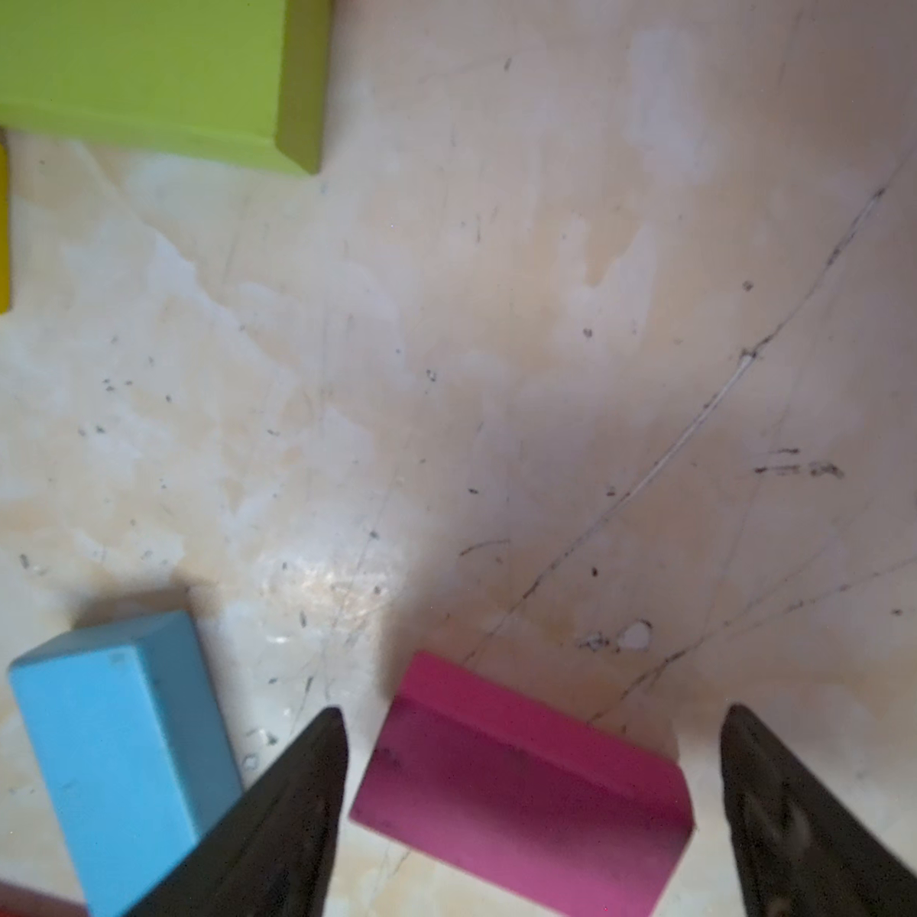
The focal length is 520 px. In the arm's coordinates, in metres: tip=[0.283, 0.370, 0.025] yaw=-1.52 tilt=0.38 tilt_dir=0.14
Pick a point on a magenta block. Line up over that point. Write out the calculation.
Magenta block: at (527, 784)
Where the gripper would land: (527, 745)
Gap right in the image: about 0.001 m
Gap up in the image: about -0.007 m
Image right, in the arm's axes = (cos(yaw), sin(yaw)) = (cos(-1.52), sin(-1.52)) = (0.051, -0.999)
Image up, in the arm's axes = (-sin(yaw), cos(yaw)) = (0.999, 0.051)
Move = gap right * image right + gap up * image up = 0.001 * (0.051, -0.999) + (-0.007) * (0.999, 0.051) = (-0.007, -0.001) m
Goal = tip + move = (0.283, 0.370) + (-0.007, -0.001) = (0.276, 0.369) m
Length of the move = sqrt((-0.007)^2 + (-0.001)^2) = 0.007 m
Already lined up (within 0.02 m)? 0.007 < 0.02, so yes
